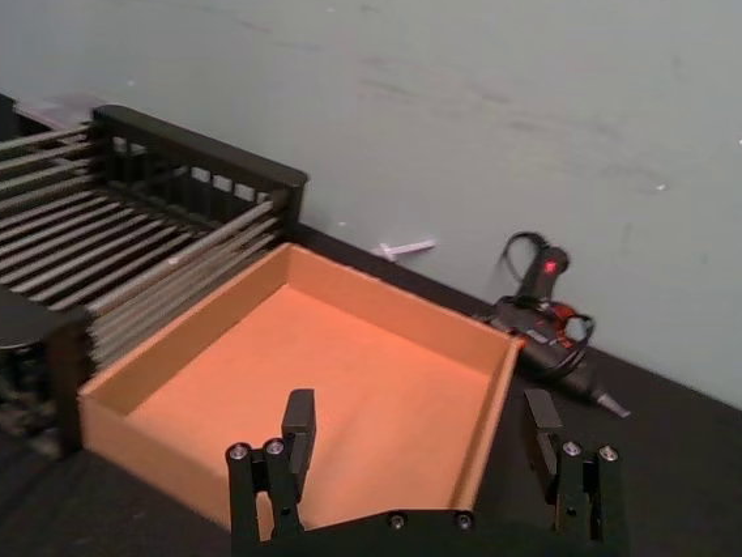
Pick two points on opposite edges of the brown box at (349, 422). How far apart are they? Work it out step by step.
Physical size ≈ 20.1 cm
Endpoints: (149, 339), (479, 477)
Size in the image = √((479 − 149)² + (477 − 339)²) = 358 px
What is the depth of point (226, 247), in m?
0.355
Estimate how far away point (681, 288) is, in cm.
42.4
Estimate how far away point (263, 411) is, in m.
0.320
